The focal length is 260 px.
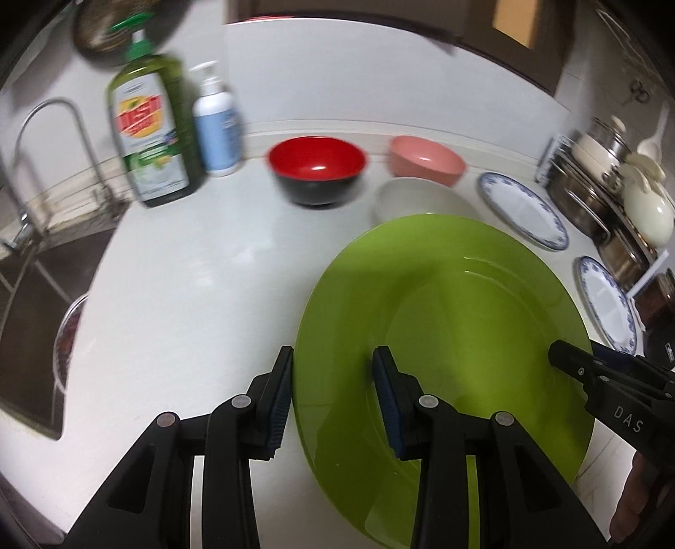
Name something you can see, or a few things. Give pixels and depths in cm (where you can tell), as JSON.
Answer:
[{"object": "green plate", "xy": [456, 338], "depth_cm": 14.3}, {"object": "white pump bottle", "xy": [215, 127], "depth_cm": 27.3}, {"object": "bench", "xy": [190, 296], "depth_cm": 22.0}, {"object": "red bowl", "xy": [317, 165], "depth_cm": 31.6}, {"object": "sink", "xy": [30, 275]}]

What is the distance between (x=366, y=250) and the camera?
0.14 meters

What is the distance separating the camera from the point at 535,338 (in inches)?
5.53

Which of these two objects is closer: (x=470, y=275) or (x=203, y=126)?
(x=470, y=275)

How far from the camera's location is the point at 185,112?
9.19 inches

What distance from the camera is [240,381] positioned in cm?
17.9

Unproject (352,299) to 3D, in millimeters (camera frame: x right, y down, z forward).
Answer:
(9, 6, 129)

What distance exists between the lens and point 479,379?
0.431ft

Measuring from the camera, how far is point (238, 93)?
0.961 feet

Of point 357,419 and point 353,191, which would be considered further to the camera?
point 353,191

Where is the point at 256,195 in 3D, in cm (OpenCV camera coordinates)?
(-10.2, -12.1, 31.7)

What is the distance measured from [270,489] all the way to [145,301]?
206mm

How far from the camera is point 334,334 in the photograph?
0.12m

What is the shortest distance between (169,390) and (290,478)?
0.12m

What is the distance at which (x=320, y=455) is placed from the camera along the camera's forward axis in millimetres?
87

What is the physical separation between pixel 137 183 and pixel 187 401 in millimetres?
289

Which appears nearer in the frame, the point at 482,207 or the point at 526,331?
the point at 526,331

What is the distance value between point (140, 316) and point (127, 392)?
0.253 feet
